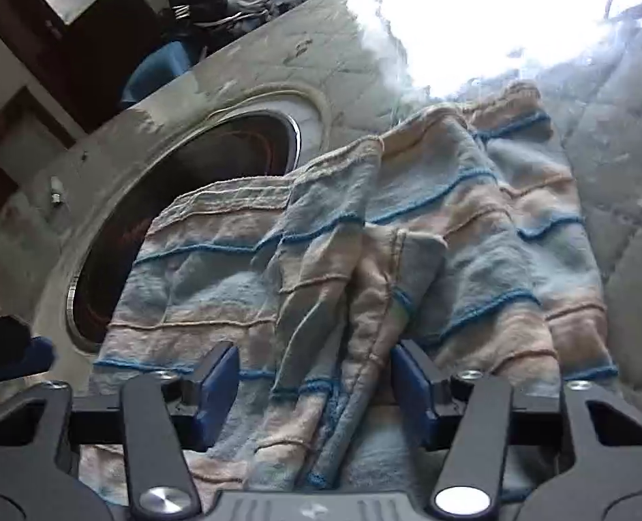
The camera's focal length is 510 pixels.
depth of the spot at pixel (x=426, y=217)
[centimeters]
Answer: 19.3cm
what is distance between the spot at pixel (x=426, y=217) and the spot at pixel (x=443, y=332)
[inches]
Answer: 2.4in
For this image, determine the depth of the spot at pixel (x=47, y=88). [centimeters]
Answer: 243.3cm
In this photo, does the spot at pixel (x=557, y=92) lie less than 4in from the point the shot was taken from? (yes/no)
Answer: No
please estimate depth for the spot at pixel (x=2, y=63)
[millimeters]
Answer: 2301mm
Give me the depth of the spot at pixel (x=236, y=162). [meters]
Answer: 0.379m
